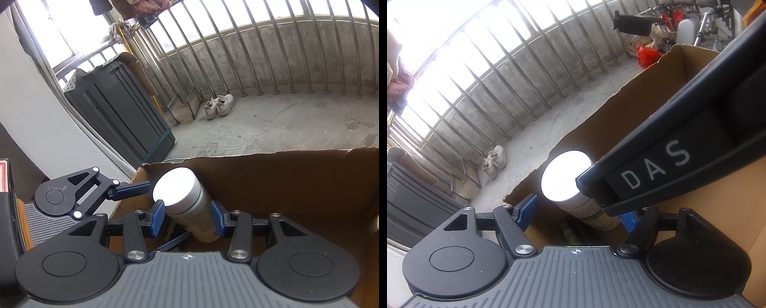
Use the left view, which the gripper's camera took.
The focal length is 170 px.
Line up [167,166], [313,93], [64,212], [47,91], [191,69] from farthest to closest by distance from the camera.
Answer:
[191,69]
[313,93]
[47,91]
[167,166]
[64,212]

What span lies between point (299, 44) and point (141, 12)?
3.439 ft

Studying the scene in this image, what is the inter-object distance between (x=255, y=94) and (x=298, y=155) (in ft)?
4.639

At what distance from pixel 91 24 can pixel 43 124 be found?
138.6 centimetres

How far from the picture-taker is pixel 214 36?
1.138m

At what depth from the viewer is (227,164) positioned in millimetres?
174

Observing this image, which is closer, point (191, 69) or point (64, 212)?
point (64, 212)

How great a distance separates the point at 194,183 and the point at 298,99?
1277mm

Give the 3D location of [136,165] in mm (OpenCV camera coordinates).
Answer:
(-329, 38, 1106)

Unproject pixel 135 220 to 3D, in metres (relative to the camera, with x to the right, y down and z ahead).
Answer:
(-0.026, 0.030, 0.081)

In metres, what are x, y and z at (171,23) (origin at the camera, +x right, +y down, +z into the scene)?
(-0.146, -1.182, 1.178)

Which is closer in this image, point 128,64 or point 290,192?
point 290,192

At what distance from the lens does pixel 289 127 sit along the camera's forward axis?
36.61 inches

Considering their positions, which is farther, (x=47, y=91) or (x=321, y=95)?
(x=321, y=95)

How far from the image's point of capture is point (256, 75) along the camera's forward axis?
124.3 centimetres

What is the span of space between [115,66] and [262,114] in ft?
3.347

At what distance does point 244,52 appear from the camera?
1.136 meters

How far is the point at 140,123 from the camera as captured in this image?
42.97 inches

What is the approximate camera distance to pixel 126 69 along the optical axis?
94.6 cm

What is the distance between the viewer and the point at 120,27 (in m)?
1.243

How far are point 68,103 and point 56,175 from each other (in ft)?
1.207

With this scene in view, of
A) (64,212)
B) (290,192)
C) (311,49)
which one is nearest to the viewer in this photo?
(64,212)

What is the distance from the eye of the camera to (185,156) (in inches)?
48.12
